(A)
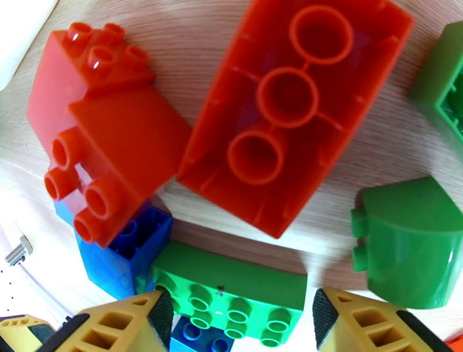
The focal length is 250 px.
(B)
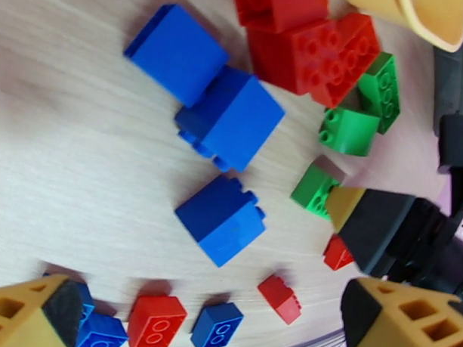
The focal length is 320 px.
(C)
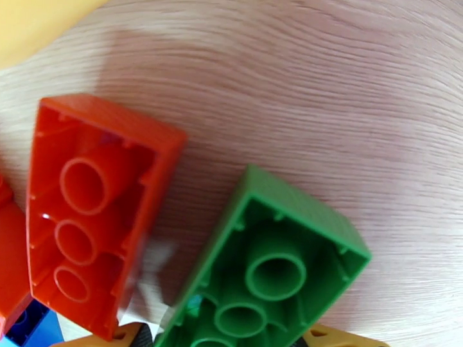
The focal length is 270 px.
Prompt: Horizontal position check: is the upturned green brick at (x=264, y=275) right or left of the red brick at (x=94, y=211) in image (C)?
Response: right

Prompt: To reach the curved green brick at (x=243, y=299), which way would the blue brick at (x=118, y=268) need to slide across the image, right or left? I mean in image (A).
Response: right

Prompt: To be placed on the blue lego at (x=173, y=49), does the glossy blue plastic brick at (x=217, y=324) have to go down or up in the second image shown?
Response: up

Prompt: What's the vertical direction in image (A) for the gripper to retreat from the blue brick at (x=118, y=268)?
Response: down

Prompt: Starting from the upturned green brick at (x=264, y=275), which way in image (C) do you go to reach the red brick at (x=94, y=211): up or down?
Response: up

